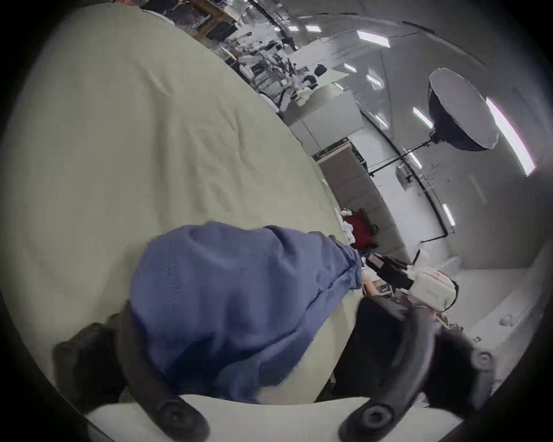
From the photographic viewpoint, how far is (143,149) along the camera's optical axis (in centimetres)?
9.5

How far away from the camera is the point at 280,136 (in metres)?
0.583

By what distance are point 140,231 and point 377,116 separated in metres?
10.087

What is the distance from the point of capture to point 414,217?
5038 mm

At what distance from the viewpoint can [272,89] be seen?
109.00 inches

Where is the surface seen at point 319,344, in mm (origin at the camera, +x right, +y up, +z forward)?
(65, -188, 199)

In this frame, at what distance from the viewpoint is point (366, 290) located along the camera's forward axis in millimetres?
723

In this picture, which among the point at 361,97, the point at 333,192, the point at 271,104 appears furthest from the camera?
the point at 361,97

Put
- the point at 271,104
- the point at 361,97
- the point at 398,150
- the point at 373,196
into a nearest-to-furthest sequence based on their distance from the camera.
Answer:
the point at 373,196, the point at 271,104, the point at 398,150, the point at 361,97

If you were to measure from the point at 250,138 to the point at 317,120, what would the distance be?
3249mm

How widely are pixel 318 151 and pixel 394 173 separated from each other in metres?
4.819

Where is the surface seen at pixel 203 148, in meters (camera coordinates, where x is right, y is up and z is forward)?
(-0.085, 0.086, 0.166)

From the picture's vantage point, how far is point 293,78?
6.393 feet

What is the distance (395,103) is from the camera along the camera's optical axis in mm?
4750

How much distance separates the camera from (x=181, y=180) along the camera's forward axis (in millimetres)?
122

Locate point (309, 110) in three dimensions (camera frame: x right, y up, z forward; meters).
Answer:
(0.650, 2.227, 2.745)

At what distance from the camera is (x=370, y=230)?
0.999m

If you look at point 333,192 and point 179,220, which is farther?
point 333,192

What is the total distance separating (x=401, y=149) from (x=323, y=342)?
8.002 m

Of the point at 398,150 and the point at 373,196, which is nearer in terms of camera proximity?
the point at 373,196

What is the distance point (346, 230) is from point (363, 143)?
24.453ft

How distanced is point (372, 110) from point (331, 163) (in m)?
8.681

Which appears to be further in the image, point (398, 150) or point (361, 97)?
point (361, 97)
